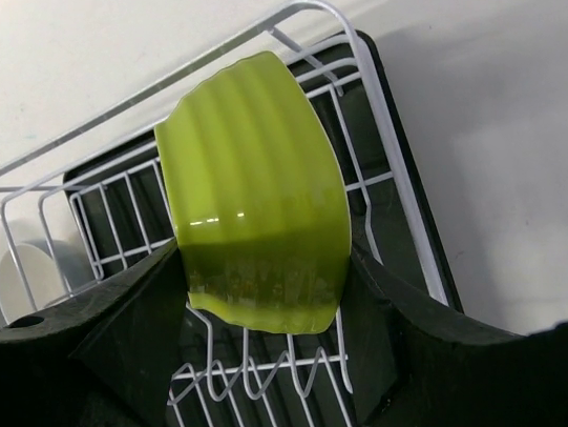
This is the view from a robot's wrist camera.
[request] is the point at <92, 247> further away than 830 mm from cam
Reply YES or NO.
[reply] NO.
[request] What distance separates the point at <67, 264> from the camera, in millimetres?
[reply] 382 mm.
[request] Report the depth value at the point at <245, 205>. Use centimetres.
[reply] 12.1 cm.
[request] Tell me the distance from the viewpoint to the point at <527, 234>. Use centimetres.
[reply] 26.7 cm.
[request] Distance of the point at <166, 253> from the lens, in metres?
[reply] 0.125 m.
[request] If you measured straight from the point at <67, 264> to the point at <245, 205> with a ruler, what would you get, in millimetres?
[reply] 326 mm.
